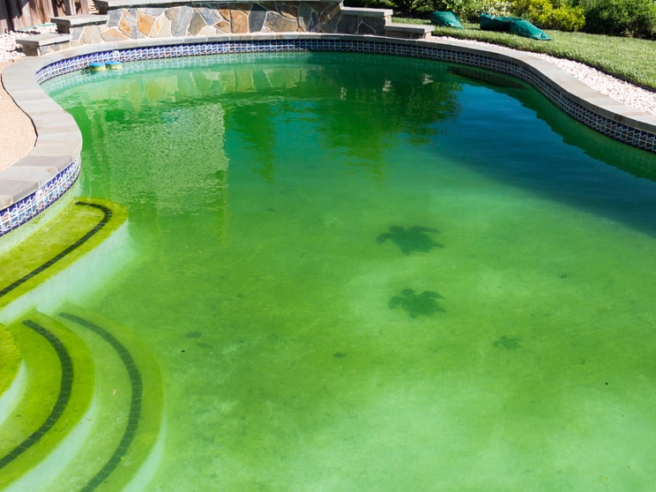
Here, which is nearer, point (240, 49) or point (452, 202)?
point (452, 202)

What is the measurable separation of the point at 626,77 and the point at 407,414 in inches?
320

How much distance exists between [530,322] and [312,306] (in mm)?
1493

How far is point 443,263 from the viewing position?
5415 mm

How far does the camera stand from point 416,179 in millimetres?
7207

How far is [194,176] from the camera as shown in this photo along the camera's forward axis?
7.26 m

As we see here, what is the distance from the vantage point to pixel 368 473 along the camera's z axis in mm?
3379

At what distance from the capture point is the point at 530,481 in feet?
10.8

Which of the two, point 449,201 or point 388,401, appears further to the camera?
point 449,201

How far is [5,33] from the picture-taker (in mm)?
13114

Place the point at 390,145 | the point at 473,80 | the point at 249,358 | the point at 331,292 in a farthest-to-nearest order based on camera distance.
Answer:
the point at 473,80
the point at 390,145
the point at 331,292
the point at 249,358

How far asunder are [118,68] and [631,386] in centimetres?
1110

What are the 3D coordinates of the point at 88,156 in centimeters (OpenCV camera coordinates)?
(-264, -99, 788)

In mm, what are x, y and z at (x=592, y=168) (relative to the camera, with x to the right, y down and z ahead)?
(2951, -863, 7509)

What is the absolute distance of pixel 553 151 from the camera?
811 centimetres

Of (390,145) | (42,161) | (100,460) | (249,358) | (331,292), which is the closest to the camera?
(100,460)

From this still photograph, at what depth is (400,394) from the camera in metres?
3.91

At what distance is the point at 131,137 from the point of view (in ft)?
28.1

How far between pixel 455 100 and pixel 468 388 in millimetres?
7388

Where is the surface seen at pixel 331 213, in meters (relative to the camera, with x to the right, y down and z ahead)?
(0.03, -0.30, 6.35)

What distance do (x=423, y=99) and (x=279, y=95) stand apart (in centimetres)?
225

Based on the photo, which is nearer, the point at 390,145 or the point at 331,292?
the point at 331,292

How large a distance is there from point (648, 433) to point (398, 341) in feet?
5.12
